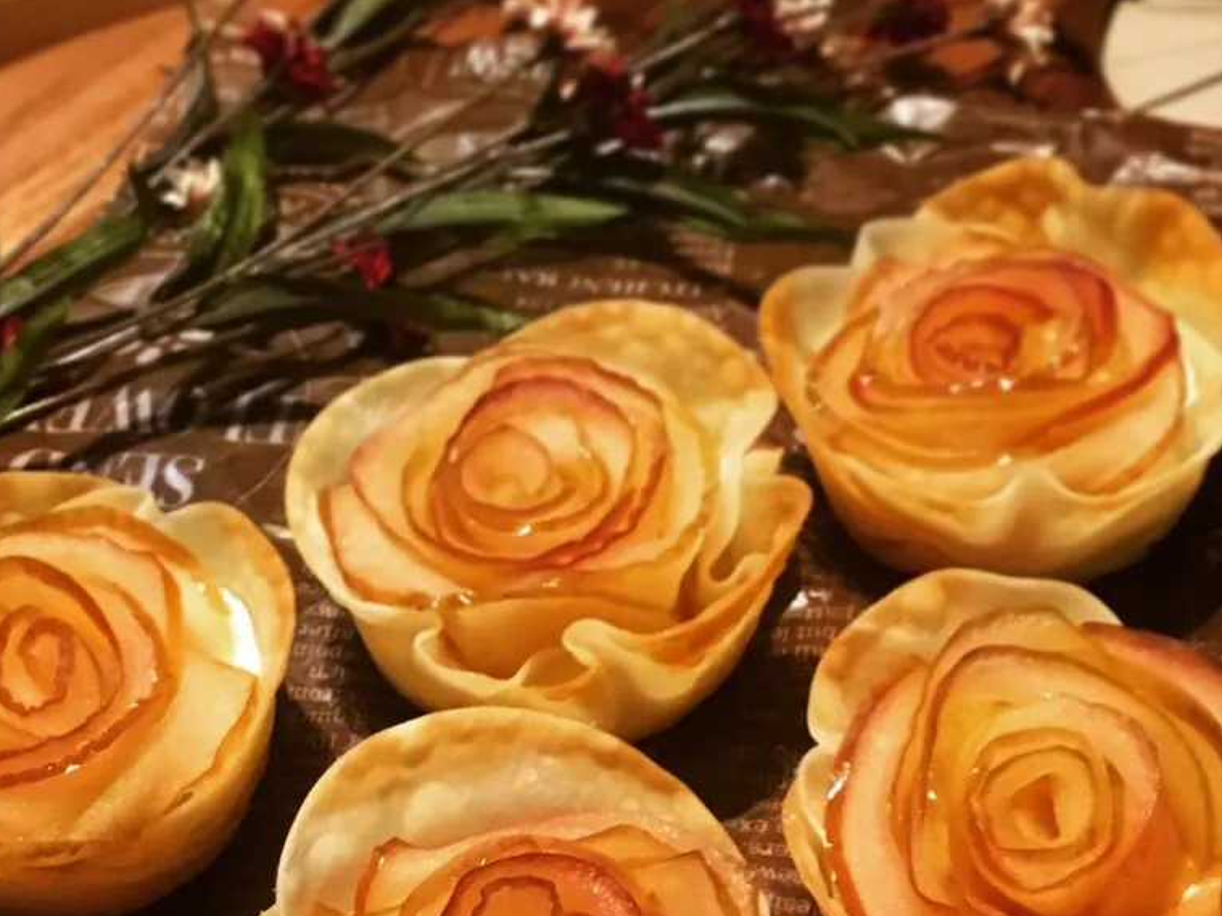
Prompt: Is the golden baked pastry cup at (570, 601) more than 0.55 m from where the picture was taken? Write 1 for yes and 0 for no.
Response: 0

